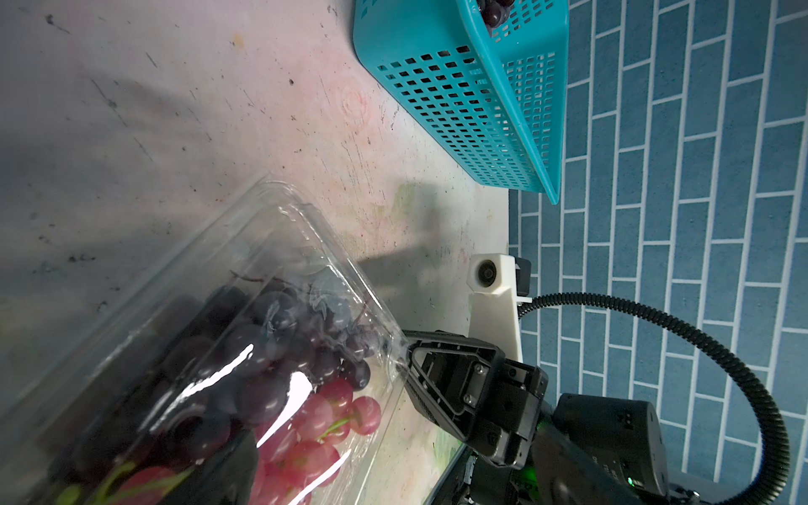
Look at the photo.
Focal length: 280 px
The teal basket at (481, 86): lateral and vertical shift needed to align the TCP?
Right 62 mm and up 107 mm.
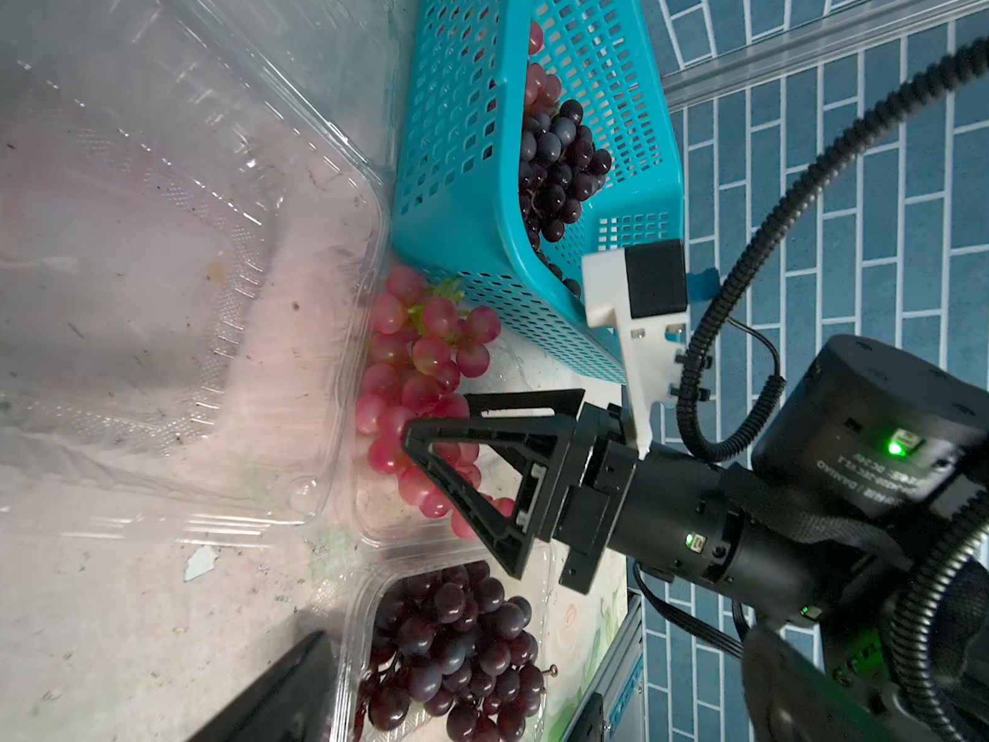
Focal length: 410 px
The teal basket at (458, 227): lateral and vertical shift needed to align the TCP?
Left 37 mm and up 66 mm.
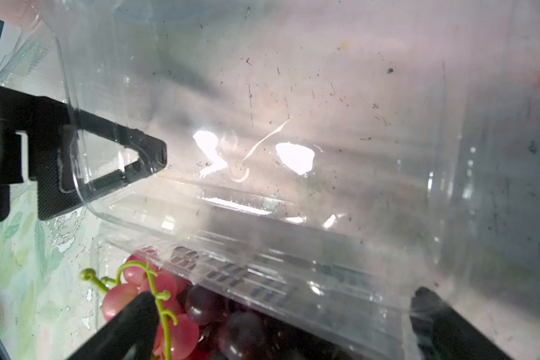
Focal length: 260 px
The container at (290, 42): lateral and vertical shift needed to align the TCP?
Right 9 mm and up 69 mm.
